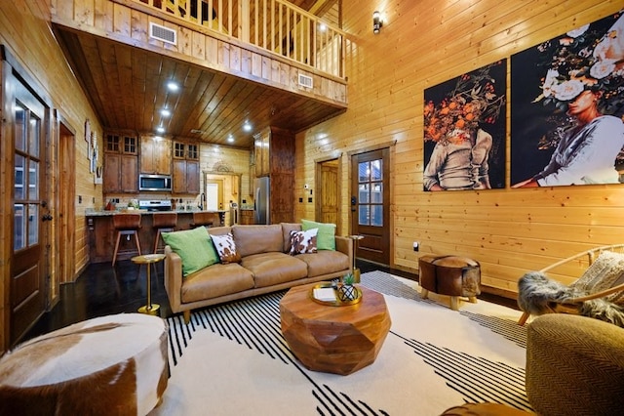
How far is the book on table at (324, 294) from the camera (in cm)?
194.5
